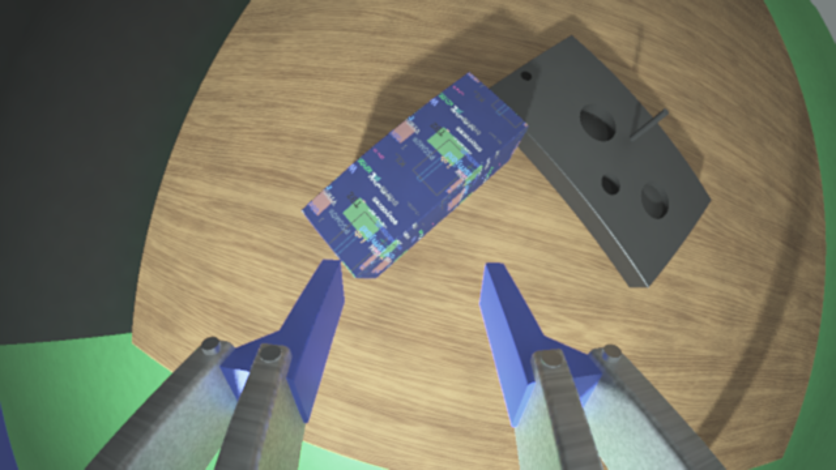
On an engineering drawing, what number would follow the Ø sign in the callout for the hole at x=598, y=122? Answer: 0.037 m
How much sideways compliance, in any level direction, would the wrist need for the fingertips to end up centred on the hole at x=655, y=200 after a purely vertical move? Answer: 0.210 m
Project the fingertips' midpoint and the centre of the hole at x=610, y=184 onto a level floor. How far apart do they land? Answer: 0.170 m
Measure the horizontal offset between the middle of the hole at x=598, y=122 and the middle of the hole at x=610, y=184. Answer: 0.057 m
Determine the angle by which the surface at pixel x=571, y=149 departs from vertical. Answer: 90°
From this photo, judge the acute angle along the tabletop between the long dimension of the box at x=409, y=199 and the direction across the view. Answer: 41°
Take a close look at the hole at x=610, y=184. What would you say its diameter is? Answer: 0.019 m
